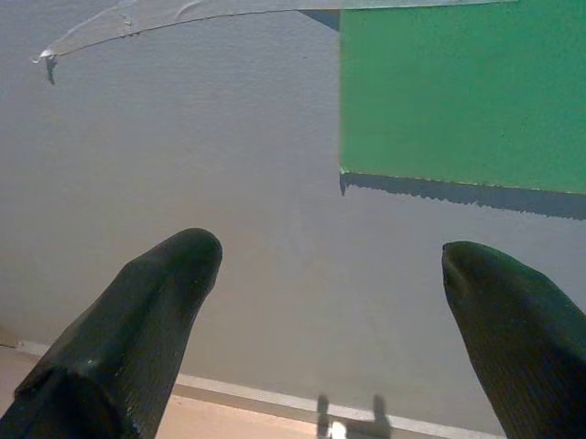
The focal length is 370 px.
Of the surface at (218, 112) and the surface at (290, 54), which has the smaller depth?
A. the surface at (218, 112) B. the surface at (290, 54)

B.

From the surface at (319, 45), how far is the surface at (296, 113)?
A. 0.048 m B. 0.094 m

A.

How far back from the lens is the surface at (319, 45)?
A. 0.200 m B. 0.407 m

A.

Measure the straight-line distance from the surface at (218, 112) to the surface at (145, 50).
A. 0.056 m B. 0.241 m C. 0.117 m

A.

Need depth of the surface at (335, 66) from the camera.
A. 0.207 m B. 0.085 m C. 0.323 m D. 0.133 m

A.

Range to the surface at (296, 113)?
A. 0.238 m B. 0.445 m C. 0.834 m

A.

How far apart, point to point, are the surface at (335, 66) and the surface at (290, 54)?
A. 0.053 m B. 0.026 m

B.

